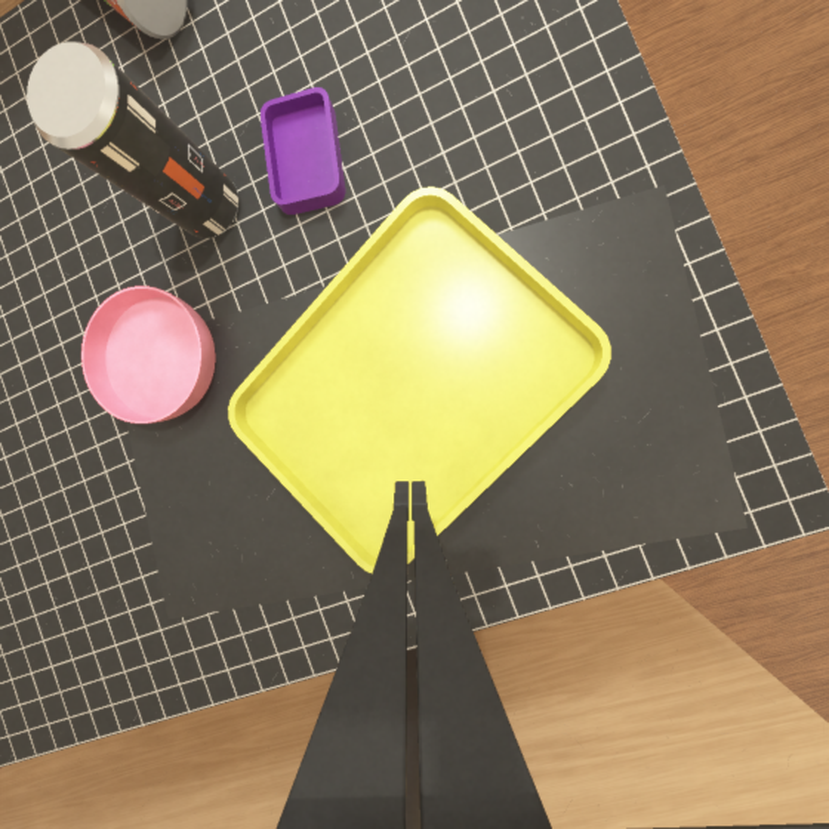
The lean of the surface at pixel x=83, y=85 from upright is 90 degrees.
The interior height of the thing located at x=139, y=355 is 1.9 cm.
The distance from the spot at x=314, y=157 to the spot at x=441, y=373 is 23.2 cm.
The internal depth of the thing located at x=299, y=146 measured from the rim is 1.2 cm.
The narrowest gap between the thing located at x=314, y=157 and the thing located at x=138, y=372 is 12.6 cm.
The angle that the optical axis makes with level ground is 82 degrees.
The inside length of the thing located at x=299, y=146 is 8.6 cm.
